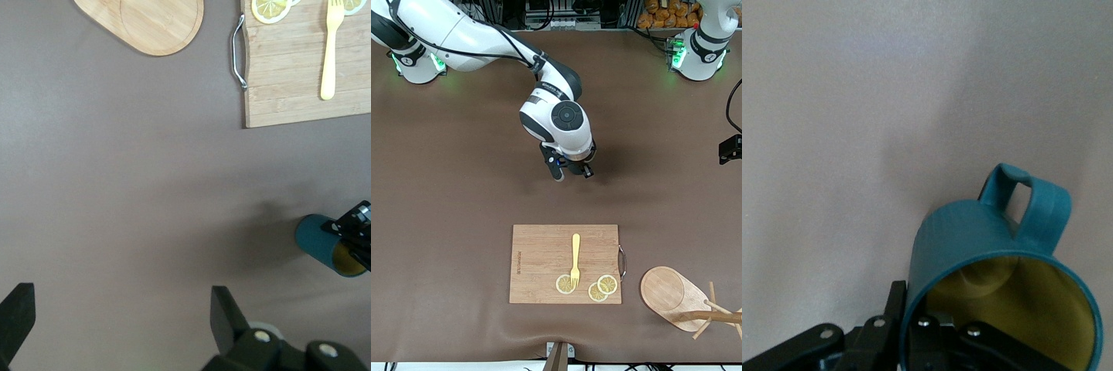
<question>how far is the cup at <324, 243> away from the gripper tips</question>
<answer>0.433 m, roughly.</answer>
